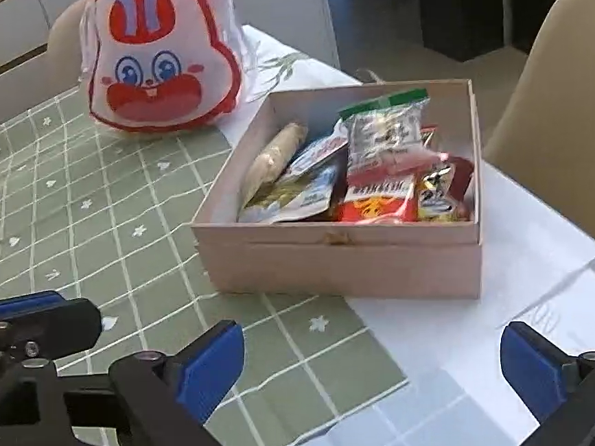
Q1. Considering the location of the small snack packet located at 388,200, what displacement along the camera's left/right, up/down and forward/back would the cardboard box located at 316,259 need to reach it? (Unit: inches) Positive means right and down and forward.
A1. 1.9, -1.6, 1.1

Q2. Looking at this image, is the cardboard box located at 316,259 narrow enough for a gripper whose fingers open to 19 inches?
A2. Yes.

